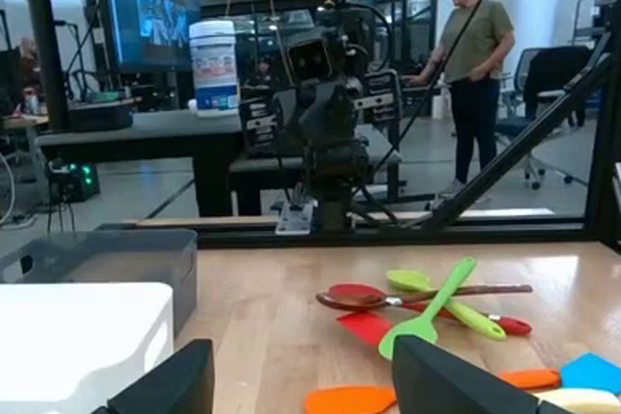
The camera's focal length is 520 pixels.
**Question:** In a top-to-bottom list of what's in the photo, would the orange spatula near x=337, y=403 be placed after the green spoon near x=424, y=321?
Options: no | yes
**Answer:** yes

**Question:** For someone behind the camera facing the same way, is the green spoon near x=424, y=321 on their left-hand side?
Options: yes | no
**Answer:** no

